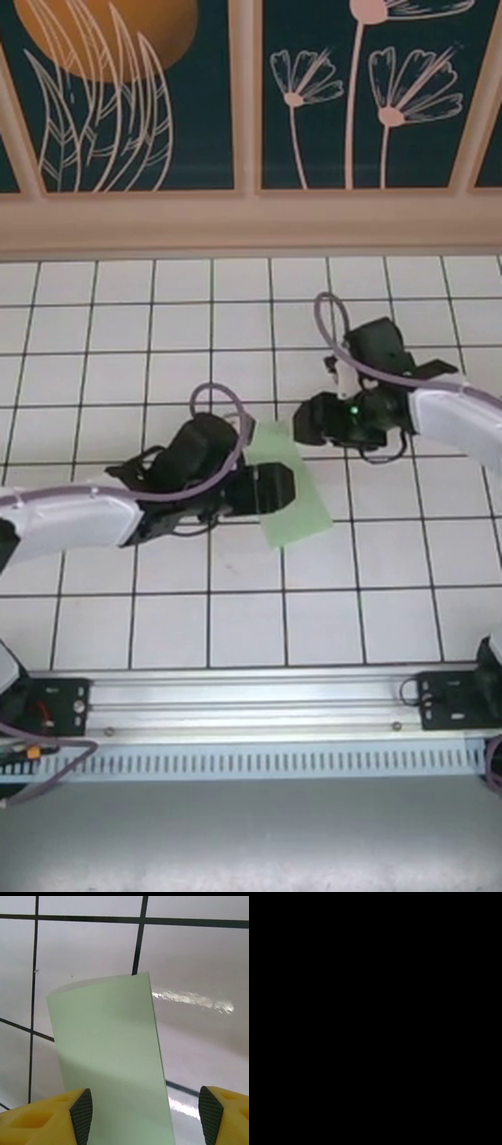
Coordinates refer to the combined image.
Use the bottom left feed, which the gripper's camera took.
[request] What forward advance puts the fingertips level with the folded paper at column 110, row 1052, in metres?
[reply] 0.059 m or so.
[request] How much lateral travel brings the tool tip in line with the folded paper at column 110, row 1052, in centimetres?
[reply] It's 2.5 cm to the left.
